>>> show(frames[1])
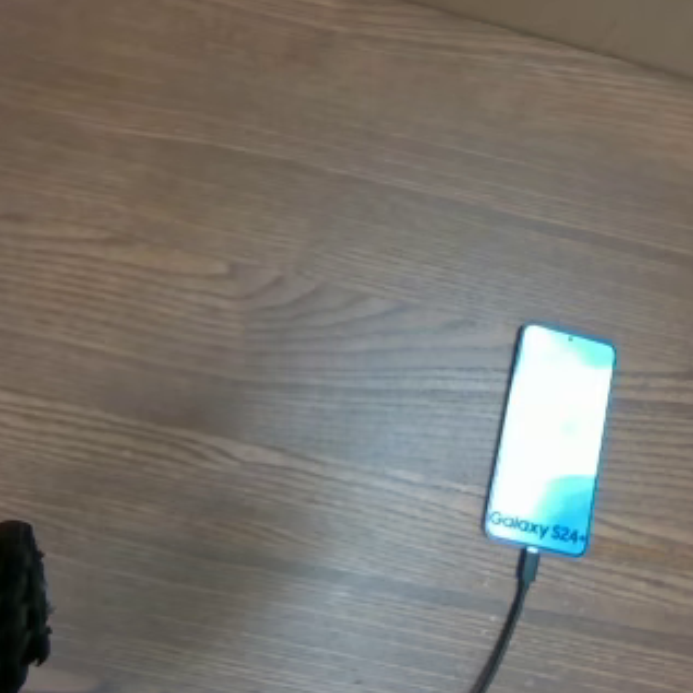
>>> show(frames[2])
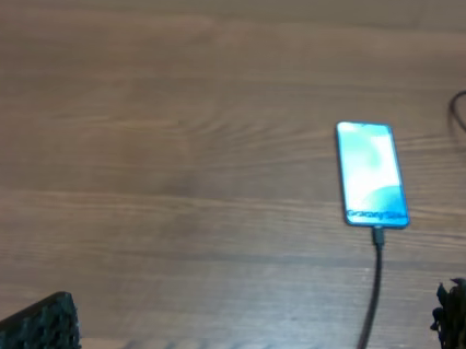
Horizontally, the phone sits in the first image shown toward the right.
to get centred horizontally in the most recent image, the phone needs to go left.
